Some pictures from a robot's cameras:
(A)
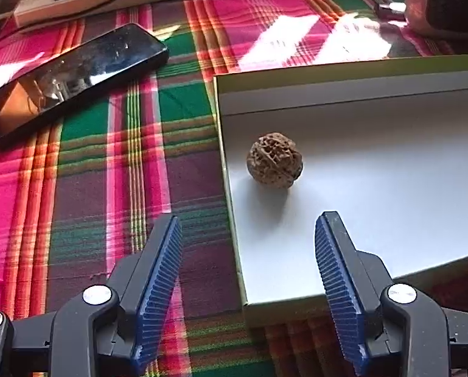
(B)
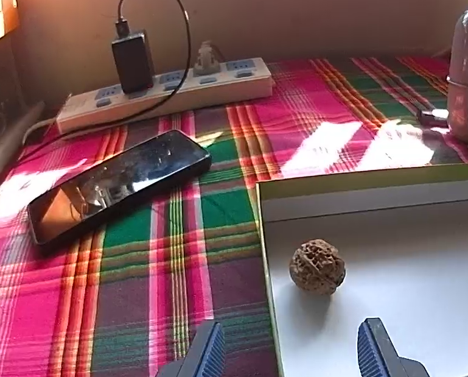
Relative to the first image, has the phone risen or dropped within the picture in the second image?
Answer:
dropped
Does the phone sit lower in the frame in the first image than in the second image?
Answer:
no
